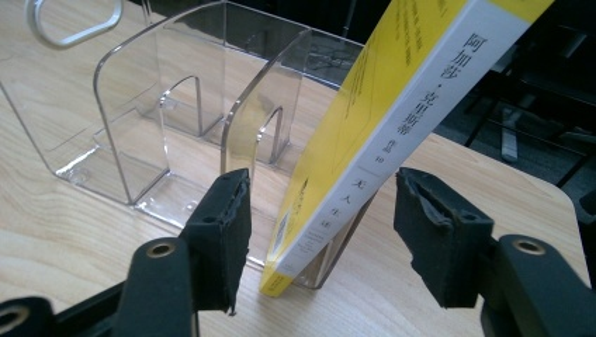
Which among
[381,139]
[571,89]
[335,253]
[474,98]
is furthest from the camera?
[474,98]

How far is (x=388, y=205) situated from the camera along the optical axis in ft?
0.968

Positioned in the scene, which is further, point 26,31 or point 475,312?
point 475,312

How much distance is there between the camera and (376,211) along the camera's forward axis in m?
0.288

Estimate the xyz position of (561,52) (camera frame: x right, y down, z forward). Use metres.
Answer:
(1.234, -0.541, 1.419)

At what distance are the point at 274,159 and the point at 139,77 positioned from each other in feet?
0.459

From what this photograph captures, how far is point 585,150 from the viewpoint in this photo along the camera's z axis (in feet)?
5.374

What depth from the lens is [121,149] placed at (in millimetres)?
223

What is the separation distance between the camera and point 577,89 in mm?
1224

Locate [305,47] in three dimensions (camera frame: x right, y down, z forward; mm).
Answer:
(7, -100, 252)

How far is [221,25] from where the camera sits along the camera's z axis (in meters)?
0.267

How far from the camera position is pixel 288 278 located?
187mm

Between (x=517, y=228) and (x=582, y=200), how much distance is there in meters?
1.098

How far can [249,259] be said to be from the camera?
0.234m

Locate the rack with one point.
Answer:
(160, 120)

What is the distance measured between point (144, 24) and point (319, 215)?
0.260 meters

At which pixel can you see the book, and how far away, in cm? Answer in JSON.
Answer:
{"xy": [380, 127], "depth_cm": 10.4}

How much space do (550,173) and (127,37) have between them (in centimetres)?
188.5
